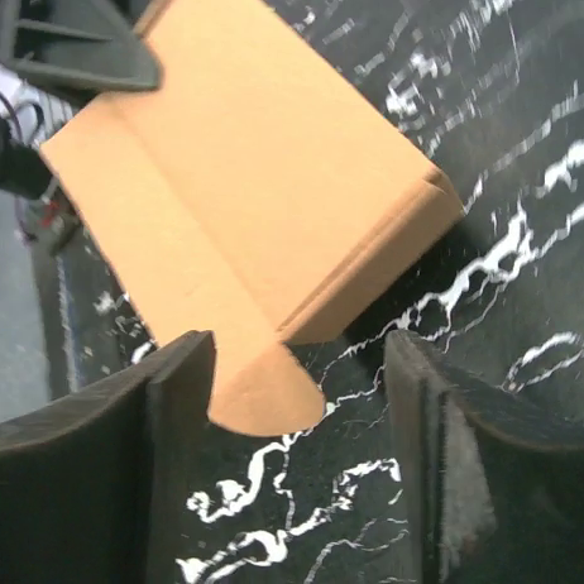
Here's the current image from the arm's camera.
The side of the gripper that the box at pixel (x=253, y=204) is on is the left.
